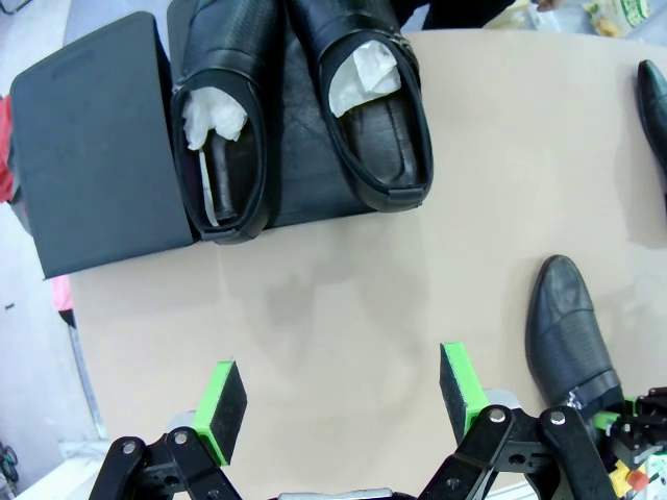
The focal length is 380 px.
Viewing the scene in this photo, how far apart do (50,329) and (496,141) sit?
1915 millimetres

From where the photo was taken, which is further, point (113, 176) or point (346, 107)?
point (113, 176)

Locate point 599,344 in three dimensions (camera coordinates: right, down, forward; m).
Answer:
(0.294, 0.098, 0.341)

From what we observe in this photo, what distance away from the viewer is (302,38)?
27.0cm

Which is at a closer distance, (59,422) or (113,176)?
(113,176)

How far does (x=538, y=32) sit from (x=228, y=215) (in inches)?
17.95

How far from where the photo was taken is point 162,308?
0.415 metres

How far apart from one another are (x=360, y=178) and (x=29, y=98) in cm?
39.3

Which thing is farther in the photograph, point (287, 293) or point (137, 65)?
point (287, 293)

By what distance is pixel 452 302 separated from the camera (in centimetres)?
40.4

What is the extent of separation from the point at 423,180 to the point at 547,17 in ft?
5.306

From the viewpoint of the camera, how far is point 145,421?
41.9cm

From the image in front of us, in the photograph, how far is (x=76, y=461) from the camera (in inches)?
53.28

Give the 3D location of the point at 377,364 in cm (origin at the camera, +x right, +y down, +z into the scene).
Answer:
(4.7, 12.0, 40.8)

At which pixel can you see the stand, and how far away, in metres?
[95, 155], 0.324 metres

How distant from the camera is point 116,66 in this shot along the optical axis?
30.0 cm

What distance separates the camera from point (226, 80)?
8.88 inches

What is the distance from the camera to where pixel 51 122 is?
0.314 metres
